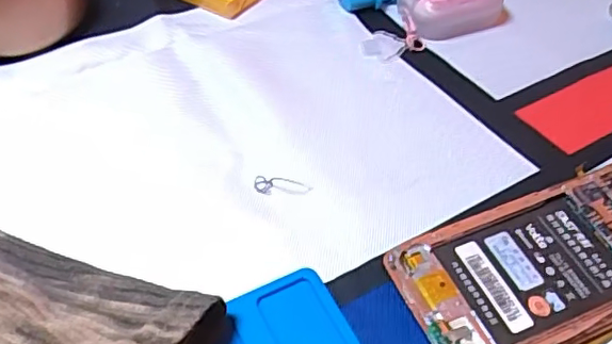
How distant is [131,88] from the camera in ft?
1.30

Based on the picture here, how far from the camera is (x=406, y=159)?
13.10 inches

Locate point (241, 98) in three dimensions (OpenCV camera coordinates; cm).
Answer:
(-3.7, -4.3, 37.1)

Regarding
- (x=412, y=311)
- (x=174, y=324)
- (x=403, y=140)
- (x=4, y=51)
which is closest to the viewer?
(x=174, y=324)

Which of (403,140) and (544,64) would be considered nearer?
(403,140)

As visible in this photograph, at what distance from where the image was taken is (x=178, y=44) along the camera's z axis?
1.385ft

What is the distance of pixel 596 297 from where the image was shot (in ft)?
0.84

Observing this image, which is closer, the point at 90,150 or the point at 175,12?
the point at 90,150

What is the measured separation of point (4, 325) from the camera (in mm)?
218

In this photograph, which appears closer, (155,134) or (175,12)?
(155,134)

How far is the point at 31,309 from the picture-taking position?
0.23 metres

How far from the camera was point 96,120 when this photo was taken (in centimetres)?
39.1

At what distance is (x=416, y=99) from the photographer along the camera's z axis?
36.6 centimetres

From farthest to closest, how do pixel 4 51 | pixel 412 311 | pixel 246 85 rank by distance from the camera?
pixel 4 51 → pixel 246 85 → pixel 412 311

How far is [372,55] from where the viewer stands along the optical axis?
400 mm

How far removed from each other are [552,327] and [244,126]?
0.628 ft

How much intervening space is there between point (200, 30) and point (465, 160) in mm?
206

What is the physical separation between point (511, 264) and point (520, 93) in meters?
0.14

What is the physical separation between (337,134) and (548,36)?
6.36 inches

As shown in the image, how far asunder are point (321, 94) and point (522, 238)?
5.91 inches

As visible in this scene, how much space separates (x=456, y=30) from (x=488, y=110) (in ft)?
0.23

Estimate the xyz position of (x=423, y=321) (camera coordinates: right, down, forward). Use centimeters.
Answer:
(4.8, 6.1, 25.5)

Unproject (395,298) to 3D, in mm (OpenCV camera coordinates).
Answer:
(38, 55, 269)
